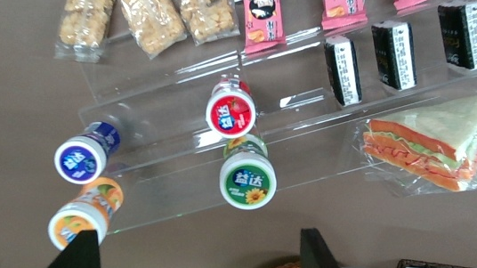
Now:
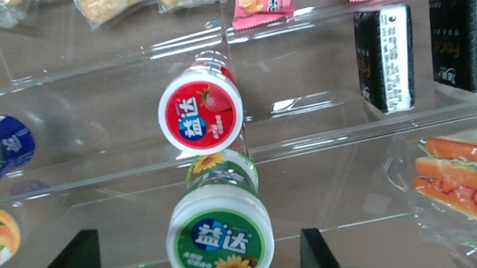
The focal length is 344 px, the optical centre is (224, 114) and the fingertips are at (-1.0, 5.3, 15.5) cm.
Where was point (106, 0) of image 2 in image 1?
[159, 40]
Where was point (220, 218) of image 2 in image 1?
[247, 169]
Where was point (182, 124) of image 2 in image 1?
[220, 120]
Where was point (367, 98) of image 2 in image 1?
[334, 96]
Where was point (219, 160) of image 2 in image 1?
[243, 140]
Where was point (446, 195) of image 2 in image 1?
[380, 153]
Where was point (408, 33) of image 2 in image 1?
[352, 57]
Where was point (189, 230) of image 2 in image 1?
[231, 176]
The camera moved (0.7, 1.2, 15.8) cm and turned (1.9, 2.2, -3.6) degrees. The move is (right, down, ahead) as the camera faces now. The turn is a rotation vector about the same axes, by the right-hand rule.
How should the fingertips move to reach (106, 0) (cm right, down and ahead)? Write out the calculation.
In image 1: (159, 40)
Lens distortion: small
With the camera's turn undone = (159, 40) rotated by (-1.9, -2.2, 3.6) degrees = (150, 47)
Parallax in y = 47 − 0 = 47 px
Pixels from centre = 47 − 114 = -67 px
Depth = (focal length × move down − pixels from centre × move ahead) ÷ parallax = (344 × 1.2 − (-67) × 15.8) ÷ 47 = (412.8 − (-1058.6)) ÷ 47 = 1471.4 ÷ 47 = 31.3 cm
Right of the camera = (x − centre x) × depth ÷ focal length = (106 − 224) × 31.3 ÷ 344 = -10.7 cm
Down from the camera = (y − centre y) × depth ÷ focal length = (0 − 114) × 31.3 ÷ 344 = -10.4 cm
Offset = (right, down, depth) − fingertips = (-10.7, -10.4, 31.3) − (-1.0, 5.3, 15.5) = (-9.7, -15.7, 15.8) cm
Between the fingers? no
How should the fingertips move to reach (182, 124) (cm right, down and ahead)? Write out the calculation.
In image 1: (220, 120)
Lens distortion: small
With the camera's turn undone = (220, 120) rotated by (-1.9, -2.2, 3.6) degrees = (206, 131)
Parallax in x = 206 − 182 = 24 px
Pixels from centre = 206 − 224 = -18 px
Depth = (focal length × move right − pixels from centre × move ahead) ÷ parallax = (344 × 0.7 − (-18) × 15.8) ÷ 24 = (240.8 − (-284.4)) ÷ 24 = 525.2 ÷ 24 = 21.9 cm
Right of the camera = (x − centre x) × depth ÷ focal length = (182 − 224) × 21.9 ÷ 344 = -2.7 cm
Down from the camera = (y − centre y) × depth ÷ focal length = (124 − 114) × 21.9 ÷ 344 = 0.6 cm
Offset = (right, down, depth) − fingertips = (-2.7, 0.6, 21.9) − (-1.0, 5.3, 15.5) = (-1.7, -4.7, 6.4) cm
Between the fingers? no
